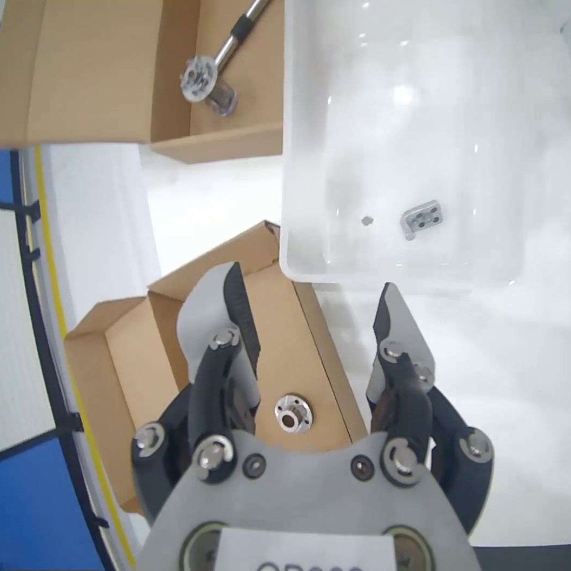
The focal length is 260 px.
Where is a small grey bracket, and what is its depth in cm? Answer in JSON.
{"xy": [422, 219], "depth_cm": 28.0}
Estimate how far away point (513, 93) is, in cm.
23.9
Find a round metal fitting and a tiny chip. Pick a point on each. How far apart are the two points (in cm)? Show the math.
Round metal fitting: pixel (292, 415), depth ≈ 33.3 cm
Tiny chip: pixel (367, 219), depth ≈ 30.3 cm
Offset across the image ≈ 26.1 cm
Depth offset = 33.3 − 30.3 = 3.0 cm
Total distance = √(offset across the image² + depth offset²) = √(26.1² + 3.0²) = 26.3 cm
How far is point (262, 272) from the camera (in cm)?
35.6
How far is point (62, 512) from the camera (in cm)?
138.9
